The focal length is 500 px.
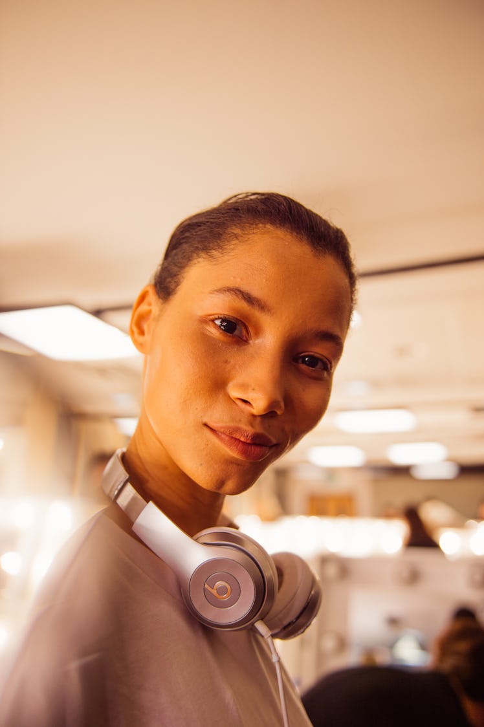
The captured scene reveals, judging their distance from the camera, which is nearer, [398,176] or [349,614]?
[398,176]

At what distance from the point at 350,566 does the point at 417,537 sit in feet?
2.85

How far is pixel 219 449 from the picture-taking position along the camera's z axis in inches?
16.2

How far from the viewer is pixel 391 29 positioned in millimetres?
970

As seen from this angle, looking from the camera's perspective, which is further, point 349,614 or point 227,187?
point 349,614

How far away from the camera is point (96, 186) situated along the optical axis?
3.54ft

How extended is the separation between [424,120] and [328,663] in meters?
2.93

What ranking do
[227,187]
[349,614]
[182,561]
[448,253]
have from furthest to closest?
[349,614]
[448,253]
[227,187]
[182,561]

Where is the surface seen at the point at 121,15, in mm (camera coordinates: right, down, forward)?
(-223, -644, 926)

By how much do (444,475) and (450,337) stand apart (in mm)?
5745

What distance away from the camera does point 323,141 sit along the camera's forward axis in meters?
1.28

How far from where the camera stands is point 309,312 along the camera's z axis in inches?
17.4

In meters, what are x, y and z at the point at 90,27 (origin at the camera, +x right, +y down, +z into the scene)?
(-0.29, -0.64, 0.95)

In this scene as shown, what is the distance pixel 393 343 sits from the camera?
2.76m

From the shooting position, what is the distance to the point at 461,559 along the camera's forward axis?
2982mm

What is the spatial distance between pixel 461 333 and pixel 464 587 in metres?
1.50

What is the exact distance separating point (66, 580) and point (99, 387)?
0.25 meters

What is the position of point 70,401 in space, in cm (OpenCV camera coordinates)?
(-16, 4, 47)

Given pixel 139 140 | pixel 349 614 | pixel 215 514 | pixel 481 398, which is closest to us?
pixel 215 514

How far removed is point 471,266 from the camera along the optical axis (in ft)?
6.28

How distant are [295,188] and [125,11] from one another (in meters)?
0.63

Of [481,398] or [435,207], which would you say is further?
[481,398]

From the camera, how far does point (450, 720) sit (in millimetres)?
1038
